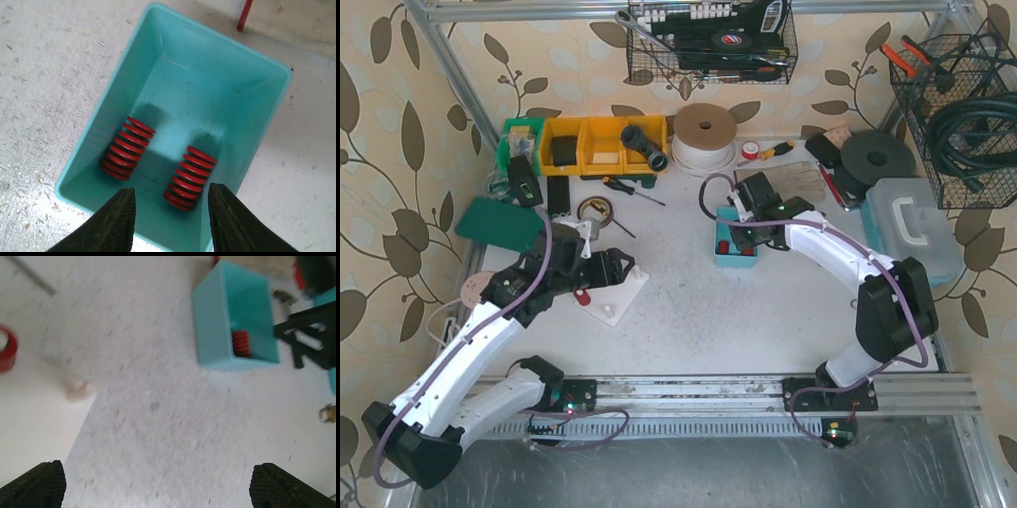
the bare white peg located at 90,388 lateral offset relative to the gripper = Left by 6 centimetres.
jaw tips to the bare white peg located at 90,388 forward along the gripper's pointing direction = 12 centimetres.
